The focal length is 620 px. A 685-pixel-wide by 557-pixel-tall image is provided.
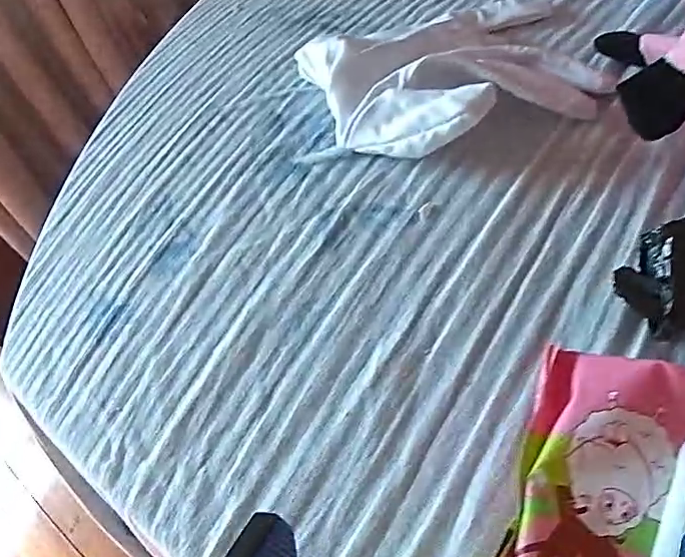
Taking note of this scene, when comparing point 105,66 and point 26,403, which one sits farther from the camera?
point 105,66

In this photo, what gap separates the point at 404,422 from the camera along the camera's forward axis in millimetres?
191

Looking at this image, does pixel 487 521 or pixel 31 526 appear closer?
pixel 487 521

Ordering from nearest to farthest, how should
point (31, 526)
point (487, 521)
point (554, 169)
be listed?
point (487, 521) < point (554, 169) < point (31, 526)

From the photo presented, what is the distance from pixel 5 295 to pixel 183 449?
1.587m

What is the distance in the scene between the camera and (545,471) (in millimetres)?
135

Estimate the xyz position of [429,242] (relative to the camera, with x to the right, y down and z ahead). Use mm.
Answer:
(32, -13, 229)

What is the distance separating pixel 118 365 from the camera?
248 millimetres

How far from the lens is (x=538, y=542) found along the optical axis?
12.4 centimetres

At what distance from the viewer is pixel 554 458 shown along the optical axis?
0.136m

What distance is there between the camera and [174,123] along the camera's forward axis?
33.8 centimetres

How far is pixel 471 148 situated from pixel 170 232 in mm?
141

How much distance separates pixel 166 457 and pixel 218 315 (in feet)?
0.195

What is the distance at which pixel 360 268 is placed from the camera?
0.763ft

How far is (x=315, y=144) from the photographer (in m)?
0.284

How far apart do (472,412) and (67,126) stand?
143.0cm

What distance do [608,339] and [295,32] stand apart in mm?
269

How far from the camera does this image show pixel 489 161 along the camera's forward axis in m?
0.243

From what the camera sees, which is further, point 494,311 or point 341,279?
point 341,279

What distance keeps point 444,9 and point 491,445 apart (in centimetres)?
25.3

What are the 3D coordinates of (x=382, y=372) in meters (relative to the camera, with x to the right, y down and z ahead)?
(0.013, 0.031, 0.204)

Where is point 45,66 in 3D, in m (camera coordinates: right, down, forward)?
(-0.704, -0.496, 1.251)

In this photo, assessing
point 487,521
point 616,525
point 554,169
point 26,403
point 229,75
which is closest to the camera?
point 616,525
